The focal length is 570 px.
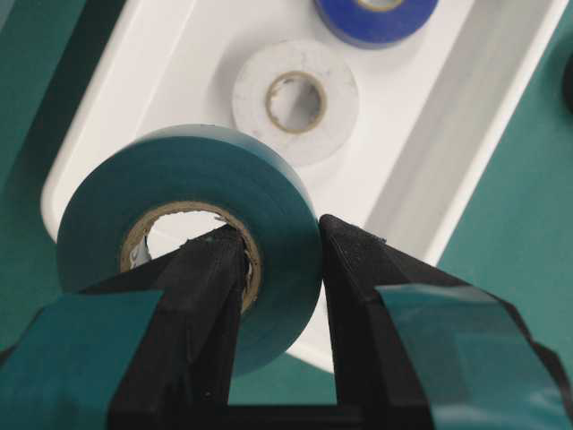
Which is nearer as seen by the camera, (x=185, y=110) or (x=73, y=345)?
(x=73, y=345)

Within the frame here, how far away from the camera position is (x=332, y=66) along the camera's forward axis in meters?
0.35

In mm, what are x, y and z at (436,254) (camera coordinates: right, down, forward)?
(90, 28, 341)

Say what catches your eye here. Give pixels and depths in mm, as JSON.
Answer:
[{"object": "teal tape", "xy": [180, 225], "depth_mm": 374}]

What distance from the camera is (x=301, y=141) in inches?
13.90

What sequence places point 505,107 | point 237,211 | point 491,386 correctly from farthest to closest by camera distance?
point 505,107, point 237,211, point 491,386

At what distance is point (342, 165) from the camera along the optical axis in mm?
376

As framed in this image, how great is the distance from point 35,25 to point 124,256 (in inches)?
10.99

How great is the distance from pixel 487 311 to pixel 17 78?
0.36 meters

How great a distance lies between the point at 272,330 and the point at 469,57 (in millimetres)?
280

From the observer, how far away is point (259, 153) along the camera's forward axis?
0.14 m

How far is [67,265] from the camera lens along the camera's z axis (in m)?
0.15

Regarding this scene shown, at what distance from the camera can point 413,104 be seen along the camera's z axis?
37.4 centimetres

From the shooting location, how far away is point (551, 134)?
37.9cm

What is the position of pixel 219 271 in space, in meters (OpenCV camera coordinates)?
(-0.013, 0.013, 0.115)

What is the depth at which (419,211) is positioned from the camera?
36.3 cm

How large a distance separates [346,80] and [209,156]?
0.23 metres

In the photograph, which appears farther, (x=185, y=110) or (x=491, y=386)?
(x=185, y=110)
